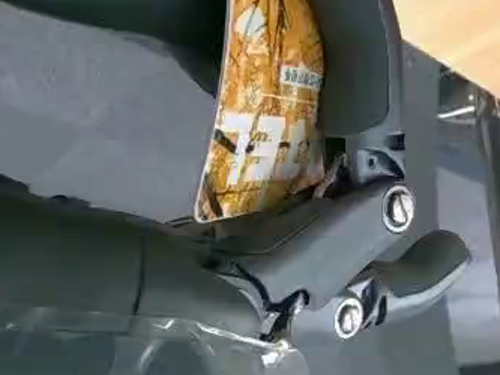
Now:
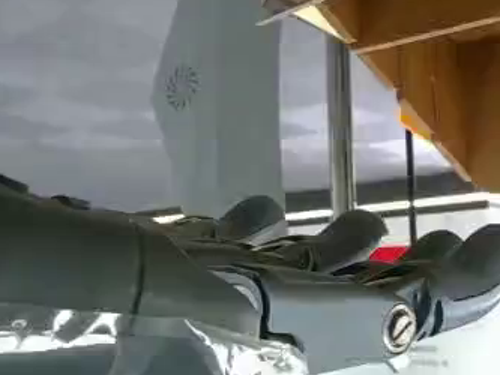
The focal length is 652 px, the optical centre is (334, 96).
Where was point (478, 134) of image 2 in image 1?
out of view
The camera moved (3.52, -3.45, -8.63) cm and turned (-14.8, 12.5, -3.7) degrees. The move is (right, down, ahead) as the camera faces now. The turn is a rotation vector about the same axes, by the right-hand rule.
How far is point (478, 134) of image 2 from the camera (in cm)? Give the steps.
Match in image 1: out of view, so can't triangulate
Depth by eye ≈ 25.5 cm
